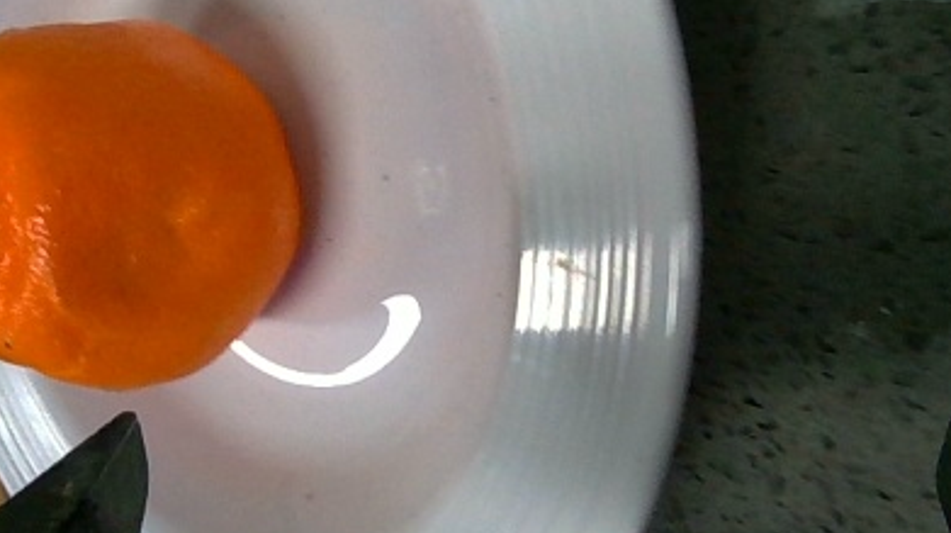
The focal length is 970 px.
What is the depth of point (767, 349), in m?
0.150
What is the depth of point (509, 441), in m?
0.145
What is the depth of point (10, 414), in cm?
24.1
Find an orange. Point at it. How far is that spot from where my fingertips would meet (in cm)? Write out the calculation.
Where the fingertips would meet: pixel (519, 438), depth ≈ 10.0 cm
Orange: pixel (110, 208), depth ≈ 16.1 cm
Forward = object depth − fingertip depth = 16.1 − 10.0 = 6.1 cm
Right of the fingertips ≈ -6.3 cm
Down from the fingertips ≈ -2.5 cm
Straight-line distance = √(forward² + right² + down²) = √(6.1² + (-6.3)² + (-2.5)²) = 9.1 cm
